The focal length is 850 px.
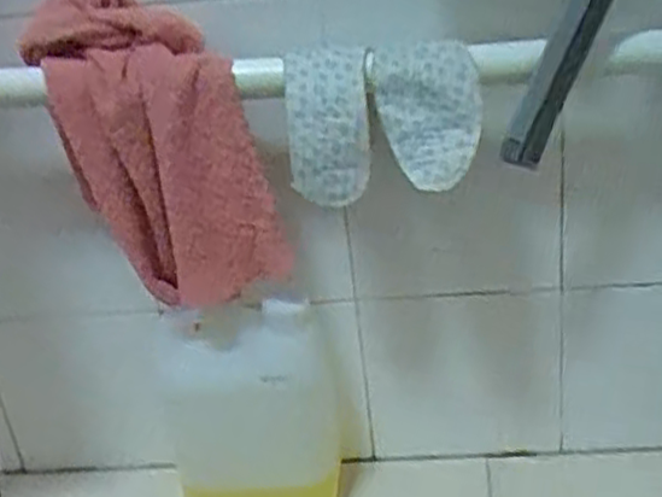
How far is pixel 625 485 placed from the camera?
860 millimetres

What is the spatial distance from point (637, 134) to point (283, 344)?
37.9 centimetres

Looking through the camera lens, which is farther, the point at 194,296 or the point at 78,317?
the point at 78,317

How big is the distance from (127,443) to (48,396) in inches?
3.90

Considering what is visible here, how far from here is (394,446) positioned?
91.4 cm

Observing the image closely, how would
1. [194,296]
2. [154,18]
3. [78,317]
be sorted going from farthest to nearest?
1. [78,317]
2. [194,296]
3. [154,18]

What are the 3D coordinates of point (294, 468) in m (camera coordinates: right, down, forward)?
(-0.037, 0.225, 0.868)

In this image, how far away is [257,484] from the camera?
2.863 feet

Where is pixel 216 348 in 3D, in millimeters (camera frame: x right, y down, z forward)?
(-109, 95, 811)

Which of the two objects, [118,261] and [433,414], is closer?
[118,261]

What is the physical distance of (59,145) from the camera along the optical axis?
2.461ft

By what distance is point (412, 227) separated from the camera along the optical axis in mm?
791

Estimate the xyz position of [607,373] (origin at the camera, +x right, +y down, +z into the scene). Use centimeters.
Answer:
(28.3, 12.8, 85.7)

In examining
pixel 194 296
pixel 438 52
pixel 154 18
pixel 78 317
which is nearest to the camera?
pixel 438 52

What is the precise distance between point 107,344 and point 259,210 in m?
0.26

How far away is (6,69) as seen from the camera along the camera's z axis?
0.73m

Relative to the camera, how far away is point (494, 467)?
0.89m

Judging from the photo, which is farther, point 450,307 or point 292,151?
point 450,307

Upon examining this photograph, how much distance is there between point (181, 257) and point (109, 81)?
0.17m

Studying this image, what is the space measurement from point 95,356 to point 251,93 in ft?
1.14

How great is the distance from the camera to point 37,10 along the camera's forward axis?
71.3 cm

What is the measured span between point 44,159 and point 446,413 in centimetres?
47.3

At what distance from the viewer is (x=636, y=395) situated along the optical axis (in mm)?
859
